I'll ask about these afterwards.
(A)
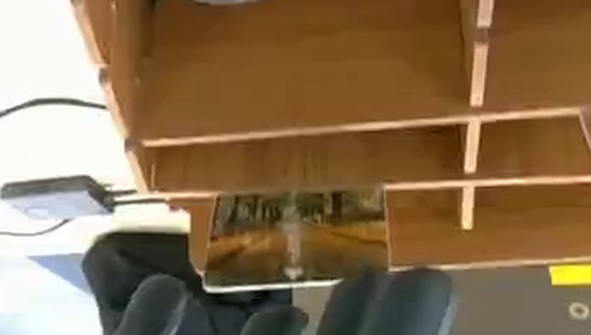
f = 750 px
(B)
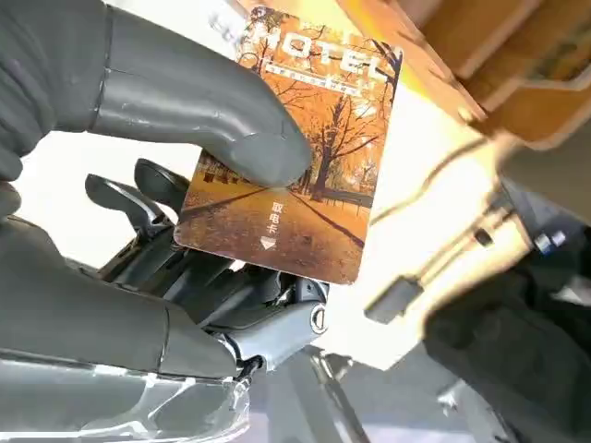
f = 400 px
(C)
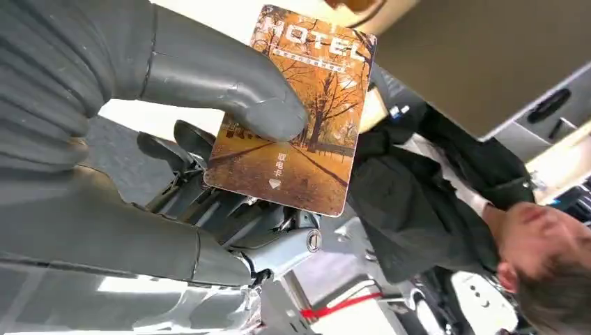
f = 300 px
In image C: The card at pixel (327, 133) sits 0.121 meters from the camera.
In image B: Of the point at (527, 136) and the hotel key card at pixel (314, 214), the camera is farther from the point at (527, 136).
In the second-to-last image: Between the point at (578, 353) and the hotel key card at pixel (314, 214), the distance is 0.510 meters.
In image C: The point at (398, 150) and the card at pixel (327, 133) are 0.541 meters apart.
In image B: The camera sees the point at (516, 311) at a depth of 0.507 meters.
